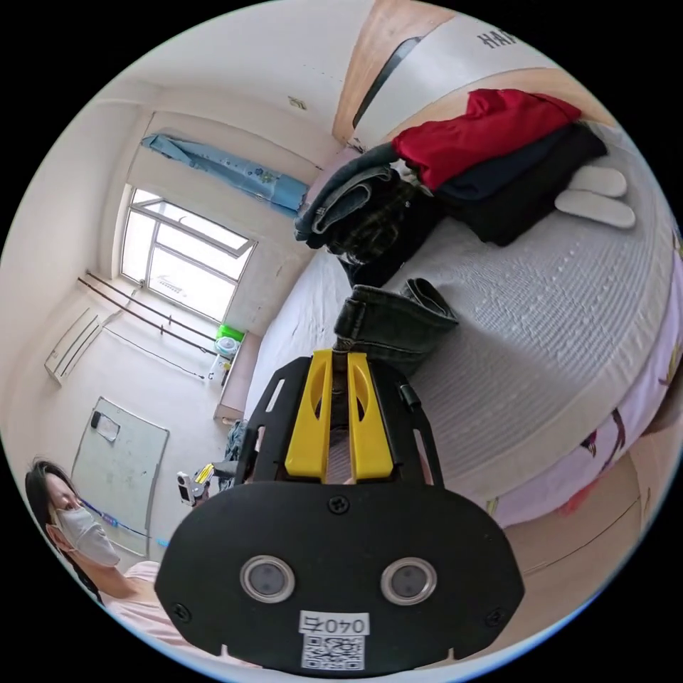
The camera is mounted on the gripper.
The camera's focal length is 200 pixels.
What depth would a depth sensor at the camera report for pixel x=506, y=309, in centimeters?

22.4 centimetres.

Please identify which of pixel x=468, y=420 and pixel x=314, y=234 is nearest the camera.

Pixel x=468, y=420.

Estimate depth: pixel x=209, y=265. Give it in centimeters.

213.2 centimetres.

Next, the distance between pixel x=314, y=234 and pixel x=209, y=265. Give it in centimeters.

256.3 centimetres.

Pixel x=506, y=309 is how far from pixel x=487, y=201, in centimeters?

16.8 centimetres.

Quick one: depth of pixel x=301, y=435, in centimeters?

6.8 centimetres.

